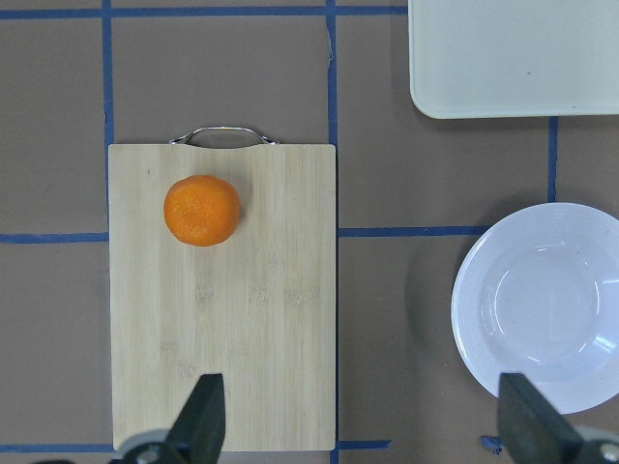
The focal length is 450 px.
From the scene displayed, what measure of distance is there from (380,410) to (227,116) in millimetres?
369

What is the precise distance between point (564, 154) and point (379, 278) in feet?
0.805

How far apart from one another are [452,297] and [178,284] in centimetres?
29.4

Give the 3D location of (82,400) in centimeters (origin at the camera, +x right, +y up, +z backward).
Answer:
(-25.9, -18.9, -50.6)

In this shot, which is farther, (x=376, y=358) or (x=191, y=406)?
(x=376, y=358)

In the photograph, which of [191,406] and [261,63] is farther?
[261,63]

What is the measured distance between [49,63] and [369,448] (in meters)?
0.555

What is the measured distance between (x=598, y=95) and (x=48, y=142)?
1.981 feet

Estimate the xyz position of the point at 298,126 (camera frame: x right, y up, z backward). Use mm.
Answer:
(-15, 118, -491)

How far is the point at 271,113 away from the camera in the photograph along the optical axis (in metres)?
0.490

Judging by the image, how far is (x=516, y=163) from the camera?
494 millimetres

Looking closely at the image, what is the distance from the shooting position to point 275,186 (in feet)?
1.589

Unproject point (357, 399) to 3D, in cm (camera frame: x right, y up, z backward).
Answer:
(5.1, -18.7, -50.5)

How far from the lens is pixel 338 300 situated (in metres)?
0.500

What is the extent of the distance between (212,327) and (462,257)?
0.287 m

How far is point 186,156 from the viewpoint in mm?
485

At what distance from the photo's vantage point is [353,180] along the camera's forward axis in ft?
1.621

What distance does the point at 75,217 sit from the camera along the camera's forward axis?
0.495m

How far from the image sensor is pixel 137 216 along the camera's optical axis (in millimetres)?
487

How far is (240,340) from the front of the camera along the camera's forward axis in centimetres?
49.1

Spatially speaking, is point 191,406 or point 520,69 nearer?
point 191,406
